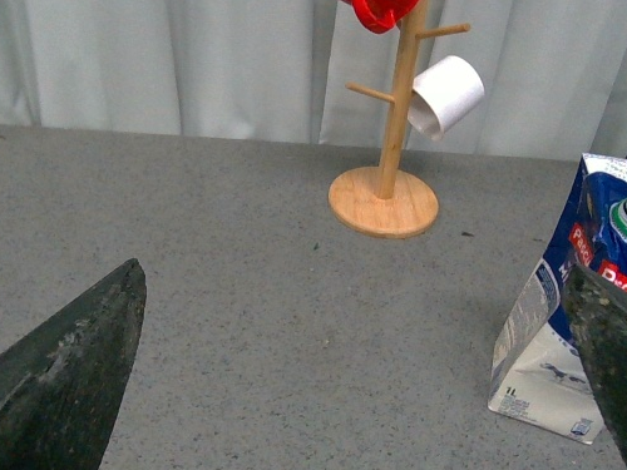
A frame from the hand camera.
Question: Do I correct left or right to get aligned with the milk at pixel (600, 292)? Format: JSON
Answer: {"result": "right"}

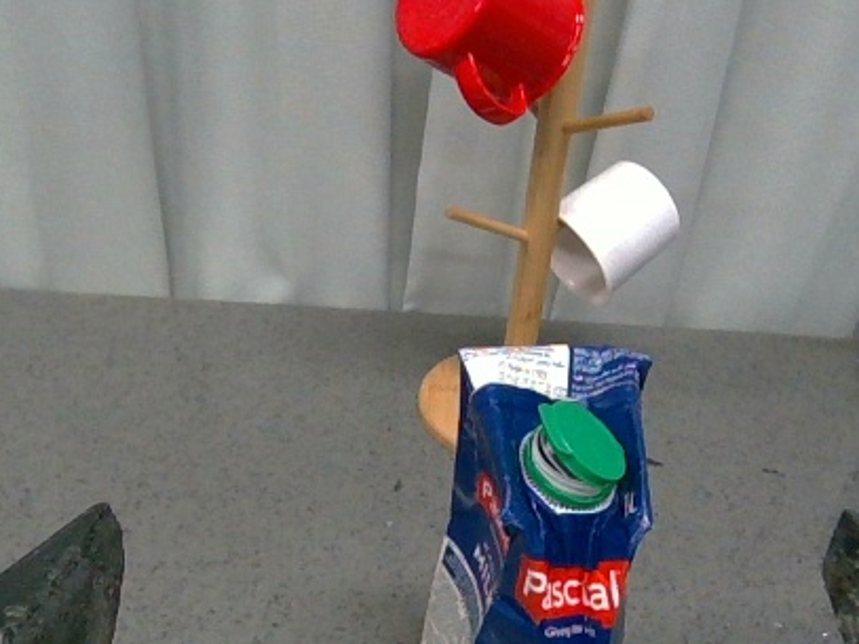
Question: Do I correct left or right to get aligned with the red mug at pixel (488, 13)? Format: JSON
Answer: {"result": "right"}

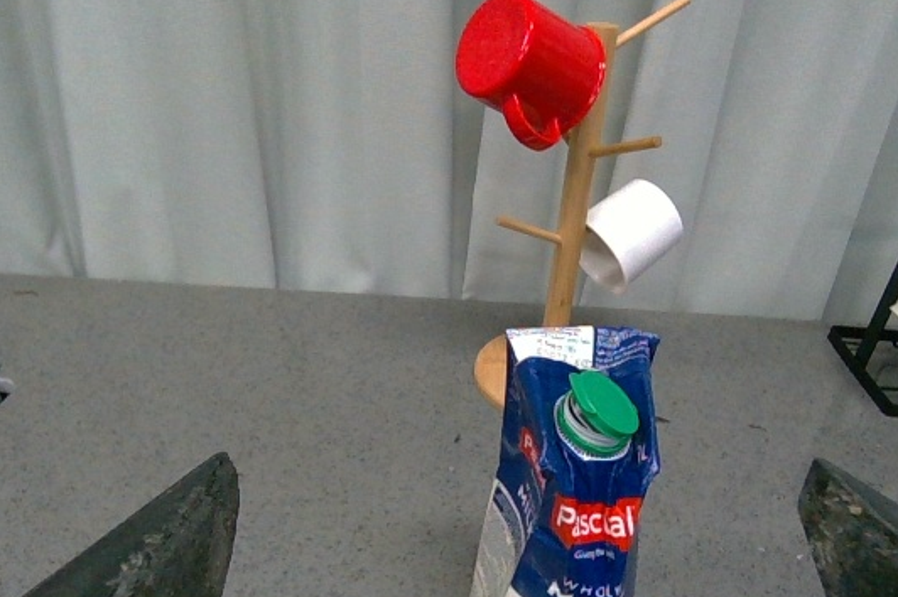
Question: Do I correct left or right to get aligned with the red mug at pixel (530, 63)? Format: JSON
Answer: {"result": "right"}

